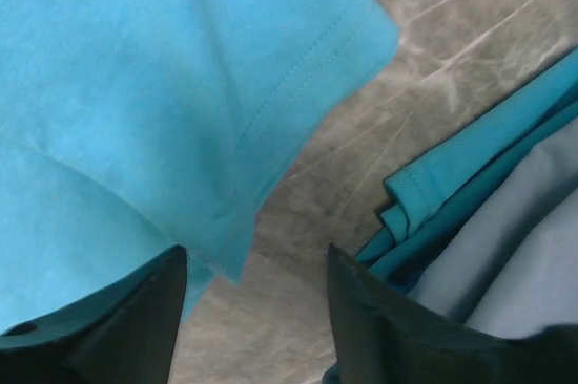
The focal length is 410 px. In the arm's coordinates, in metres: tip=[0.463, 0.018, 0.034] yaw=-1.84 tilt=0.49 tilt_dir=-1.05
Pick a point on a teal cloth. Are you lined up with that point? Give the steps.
Teal cloth: at (122, 103)
Spot straight below the gripper: (244, 235)
Gap right in the picture ≈ -0.036 m
Gap up in the picture ≈ 0.055 m
Picture right, in the arm's axes = (cos(yaw), sin(yaw)) = (cos(-1.84), sin(-1.84)) = (-0.266, -0.964)
Picture up, in the arm's axes = (-sin(yaw), cos(yaw)) = (0.964, -0.266)
Move = gap right × picture right + gap up × picture up = -0.036 × (-0.266, -0.964) + 0.055 × (0.964, -0.266) = (0.063, 0.020) m
New position = tip + move = (0.463, 0.018) + (0.063, 0.020) = (0.526, 0.038) m
Distance to move = √(0.063² + 0.020²) = 0.066 m
Lined up (within 0.02 m)? 0.066 ≥ 0.02, so no
